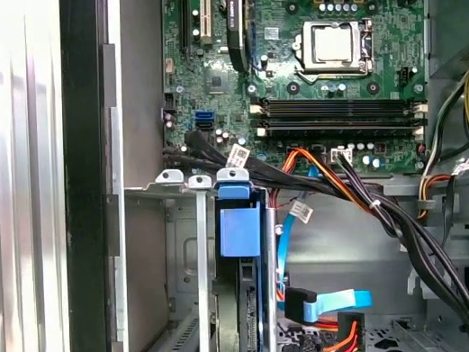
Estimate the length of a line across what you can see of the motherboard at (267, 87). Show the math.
Real size ≈ 24.3 cm
Edge pixels: (164, 87), (424, 87)
Size in pixels = 424 − 164 = 260 px
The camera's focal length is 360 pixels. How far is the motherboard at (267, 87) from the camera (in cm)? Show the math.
Depth = focal length × real size / size in pixels = 360 × 24.3 / 260 = 33.6 cm
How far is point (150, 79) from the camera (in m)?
0.298
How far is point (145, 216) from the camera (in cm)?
28.5
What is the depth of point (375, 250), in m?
0.355
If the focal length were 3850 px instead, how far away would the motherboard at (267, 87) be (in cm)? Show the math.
Depth = focal length × real size / size in pixels = 3850 × 24.3 / 260 = 359.8 cm
